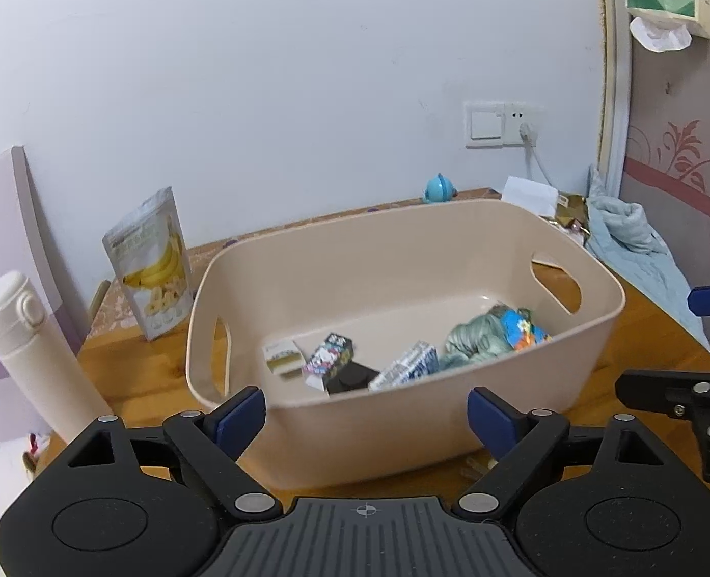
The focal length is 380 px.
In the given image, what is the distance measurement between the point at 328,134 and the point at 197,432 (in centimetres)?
58.1

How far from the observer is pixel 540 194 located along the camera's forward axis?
1.603 feet

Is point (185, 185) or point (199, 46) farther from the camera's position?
point (185, 185)

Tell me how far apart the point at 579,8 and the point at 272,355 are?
882 millimetres

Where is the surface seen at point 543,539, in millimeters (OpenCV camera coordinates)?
(30, 40, 45)

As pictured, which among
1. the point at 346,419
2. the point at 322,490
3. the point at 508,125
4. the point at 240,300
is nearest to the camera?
the point at 346,419

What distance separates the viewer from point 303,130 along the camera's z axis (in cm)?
57.4

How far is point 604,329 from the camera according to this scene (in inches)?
7.89

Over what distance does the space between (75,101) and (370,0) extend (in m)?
0.498

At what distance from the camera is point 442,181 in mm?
579

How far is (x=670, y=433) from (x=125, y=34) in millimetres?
832

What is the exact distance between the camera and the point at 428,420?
0.649 feet

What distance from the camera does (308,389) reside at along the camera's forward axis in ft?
1.073

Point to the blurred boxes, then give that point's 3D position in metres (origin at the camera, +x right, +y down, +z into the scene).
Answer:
[327,360], at (-0.024, 0.063, 0.328)

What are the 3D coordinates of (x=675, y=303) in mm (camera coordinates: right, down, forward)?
(546, 20, 476)

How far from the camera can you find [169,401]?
335mm

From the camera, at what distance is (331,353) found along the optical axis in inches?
13.20

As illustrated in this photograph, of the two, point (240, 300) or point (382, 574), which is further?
point (240, 300)
